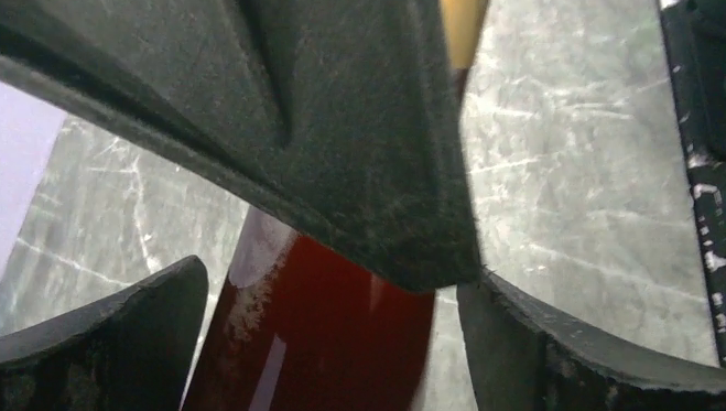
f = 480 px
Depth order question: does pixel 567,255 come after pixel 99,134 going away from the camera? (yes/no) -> no
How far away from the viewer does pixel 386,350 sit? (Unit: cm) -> 9.6
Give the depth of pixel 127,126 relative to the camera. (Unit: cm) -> 6.1
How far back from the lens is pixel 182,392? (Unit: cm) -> 12.2
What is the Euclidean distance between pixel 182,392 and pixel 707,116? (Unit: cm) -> 30.7
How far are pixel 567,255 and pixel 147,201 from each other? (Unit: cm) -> 40.9
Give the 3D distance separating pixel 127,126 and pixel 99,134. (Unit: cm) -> 61.9
